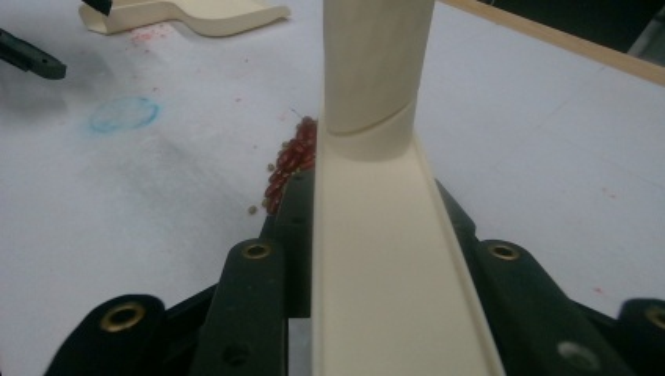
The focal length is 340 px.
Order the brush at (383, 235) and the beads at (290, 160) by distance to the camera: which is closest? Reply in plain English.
Of the two, the brush at (383, 235) and the beads at (290, 160), the one nearest the camera is the brush.
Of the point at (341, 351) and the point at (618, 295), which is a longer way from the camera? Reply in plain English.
Looking at the point at (341, 351) and the point at (618, 295), the one further back is the point at (618, 295).
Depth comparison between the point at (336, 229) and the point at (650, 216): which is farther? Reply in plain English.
Of the point at (336, 229) and the point at (650, 216), the more distant from the viewpoint is the point at (650, 216).
